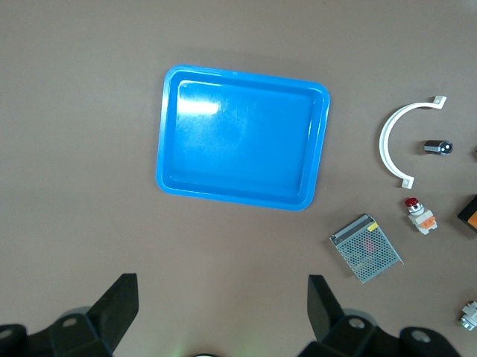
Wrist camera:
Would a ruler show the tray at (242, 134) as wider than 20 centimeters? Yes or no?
Yes

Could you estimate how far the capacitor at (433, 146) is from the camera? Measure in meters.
About 0.581 meters

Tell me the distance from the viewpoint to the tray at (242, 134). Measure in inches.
About 24.3 inches

